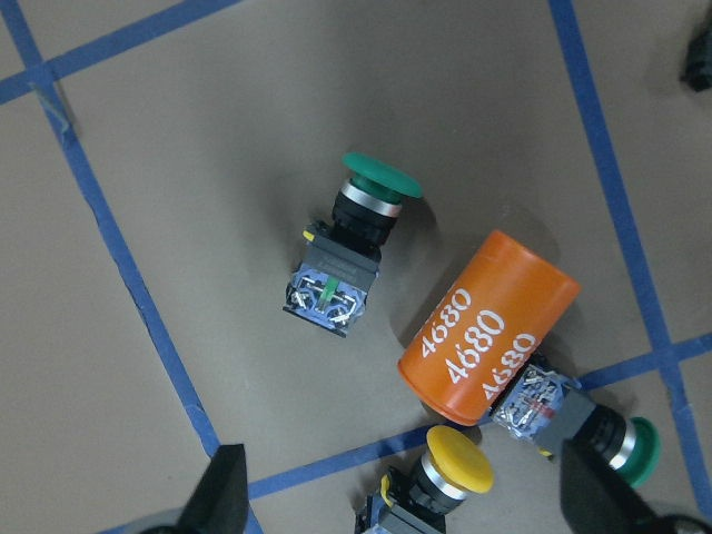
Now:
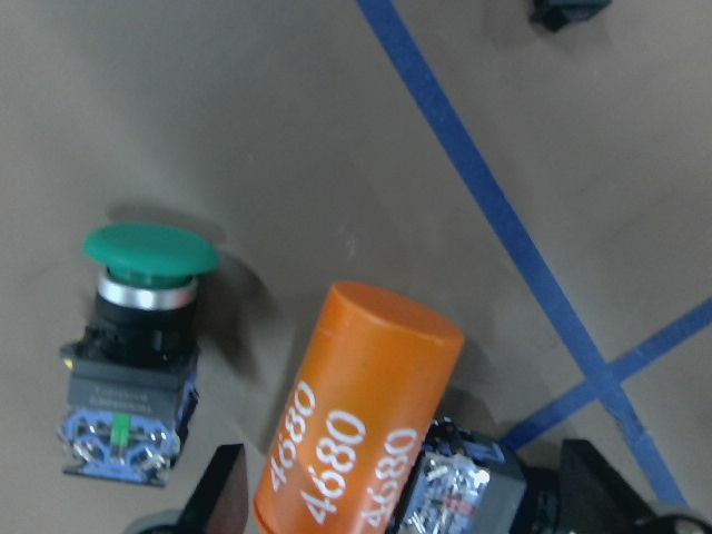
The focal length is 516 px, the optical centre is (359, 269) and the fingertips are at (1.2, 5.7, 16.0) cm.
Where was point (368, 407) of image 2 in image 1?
[510, 312]
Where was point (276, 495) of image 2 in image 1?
[424, 360]
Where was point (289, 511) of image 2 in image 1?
[432, 371]
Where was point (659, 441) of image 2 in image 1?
[696, 414]
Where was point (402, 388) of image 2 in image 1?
[536, 306]
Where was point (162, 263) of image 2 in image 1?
[393, 181]
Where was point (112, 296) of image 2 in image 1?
[354, 196]
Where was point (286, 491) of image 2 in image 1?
[433, 357]
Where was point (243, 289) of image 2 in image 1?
[421, 221]
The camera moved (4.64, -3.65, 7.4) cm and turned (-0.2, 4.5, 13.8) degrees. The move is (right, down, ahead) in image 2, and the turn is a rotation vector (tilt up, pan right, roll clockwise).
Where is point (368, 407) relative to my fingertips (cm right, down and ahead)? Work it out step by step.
Same point in image 1: (510, 312)
Lens distortion: small
Without the rotation = (510, 312) rotated by (0.2, -4.5, -13.8) degrees = (473, 278)
Shift in y = 278 - 407 = -129 px
Pixels from centre = 278 - 269 = 9 px
Depth = (focal length * move down - pixels from centre * move ahead) / shift = (516 * (-3.65) - 9 * 7.4) / (-129) = (-1883.4 - 66.6) / (-129) = -1950 / (-129) = 15.1 cm
Right of the camera = (x - centre x) * depth / focal length = (368 - 359) * 15.1 / 516 = 0.3 cm
Down from the camera = (y - centre y) * depth / focal length = (407 - 269) * 15.1 / 516 = 4.0 cm
From the fingertips = (right, down, depth) - fingertips = (0.3, 4.0, 15.1) - (1.2, 5.7, 16.0) = (-0.9, -1.7, -0.9) cm
Between the fingers? no
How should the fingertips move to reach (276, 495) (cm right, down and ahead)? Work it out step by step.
Same point in image 1: (424, 360)
Lens distortion: small
Without the rotation = (424, 360) rotated by (0.2, -4.5, -13.8) degrees = (403, 344)
Shift in y = 344 - 495 = -151 px
Pixels from centre = 344 - 269 = 75 px
Depth = (focal length * move down - pixels from centre * move ahead) / shift = (516 * (-3.65) - 75 * 7.4) / (-151) = (-1883.4 - 555) / (-151) = -2438.4 / (-151) = 16.1 cm
Right of the camera = (x - centre x) * depth / focal length = (276 - 359) * 16.1 / 516 = -2.6 cm
Down from the camera = (y - centre y) * depth / focal length = (495 - 269) * 16.1 / 516 = 7.1 cm
From the fingertips = (right, down, depth) - fingertips = (-2.6, 7.1, 16.1) - (1.2, 5.7, 16.0) = (-3.8, 1.4, 0.1) cm
Between the fingers? maybe
